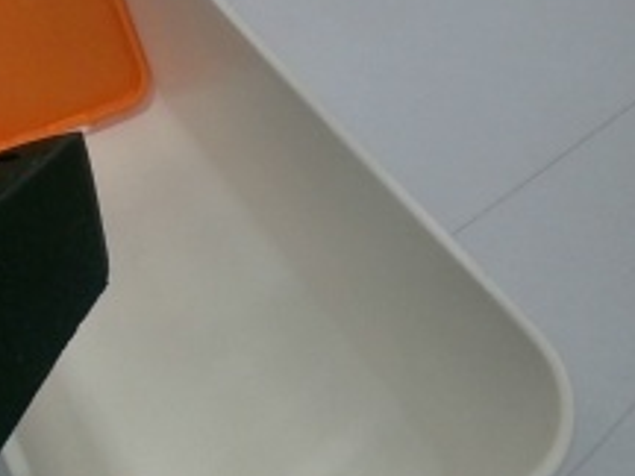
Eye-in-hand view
what depth is the spot at pixel [383, 333] at 7.8 inches
Of the spot at pixel [621, 51] and the spot at pixel [357, 404], is the latter farther from the camera? Write 1 for yes and 0 for no. 0
For this photo, is the spot at pixel [213, 371] or the spot at pixel [148, 60] closer to the camera? the spot at pixel [213, 371]
